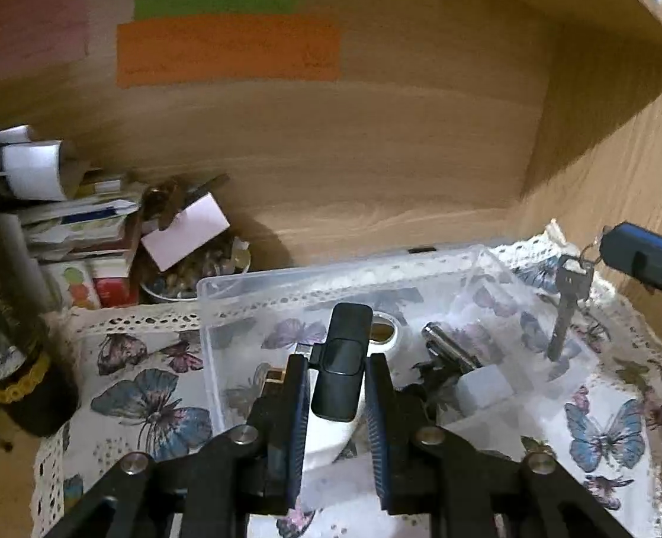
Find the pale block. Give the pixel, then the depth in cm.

[484, 389], 23 centimetres

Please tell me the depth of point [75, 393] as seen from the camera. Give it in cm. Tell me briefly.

From the viewpoint of this photo, point [75, 393] is 22 centimetres away.

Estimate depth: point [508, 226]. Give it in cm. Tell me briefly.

The estimated depth of point [508, 226] from the camera is 52 centimetres.

